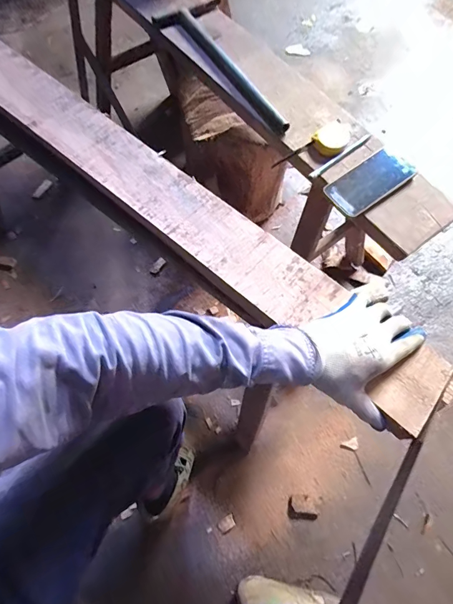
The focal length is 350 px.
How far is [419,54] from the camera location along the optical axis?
1.559 m

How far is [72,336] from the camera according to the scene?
0.944 ft

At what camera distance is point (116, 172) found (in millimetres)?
550

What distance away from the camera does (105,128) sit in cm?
58.6

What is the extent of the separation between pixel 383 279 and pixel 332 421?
0.459 meters

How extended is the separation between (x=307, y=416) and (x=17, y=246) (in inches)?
38.85

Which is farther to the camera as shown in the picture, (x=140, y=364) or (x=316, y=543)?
(x=316, y=543)

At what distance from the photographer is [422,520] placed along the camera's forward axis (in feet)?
2.621

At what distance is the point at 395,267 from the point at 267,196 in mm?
459

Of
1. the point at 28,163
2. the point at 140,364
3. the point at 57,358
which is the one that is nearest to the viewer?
the point at 57,358

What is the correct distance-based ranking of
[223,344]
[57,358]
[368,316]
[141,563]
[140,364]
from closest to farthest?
[57,358], [140,364], [223,344], [368,316], [141,563]

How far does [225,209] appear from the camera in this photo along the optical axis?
529 millimetres

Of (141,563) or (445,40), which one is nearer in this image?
(141,563)

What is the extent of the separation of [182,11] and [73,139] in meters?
0.425

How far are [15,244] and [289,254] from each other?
3.112 ft

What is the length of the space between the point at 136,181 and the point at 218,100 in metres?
0.503

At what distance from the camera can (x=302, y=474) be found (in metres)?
0.841

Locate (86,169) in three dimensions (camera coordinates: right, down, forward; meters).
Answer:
(-0.218, -0.207, 0.546)

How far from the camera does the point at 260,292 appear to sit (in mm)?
470

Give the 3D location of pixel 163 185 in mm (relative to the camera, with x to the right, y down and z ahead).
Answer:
(-97, -180, 542)

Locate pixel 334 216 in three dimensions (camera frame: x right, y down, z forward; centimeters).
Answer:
(36.1, -28.8, 117.5)

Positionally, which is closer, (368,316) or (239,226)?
(368,316)

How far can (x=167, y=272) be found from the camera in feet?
3.488
